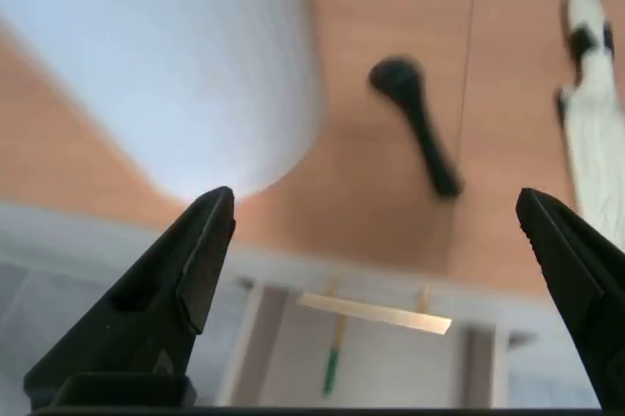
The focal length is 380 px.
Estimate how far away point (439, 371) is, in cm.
59.1
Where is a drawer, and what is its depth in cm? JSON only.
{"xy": [406, 368], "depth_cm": 59.8}
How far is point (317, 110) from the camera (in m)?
0.288
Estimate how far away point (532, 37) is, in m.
0.341
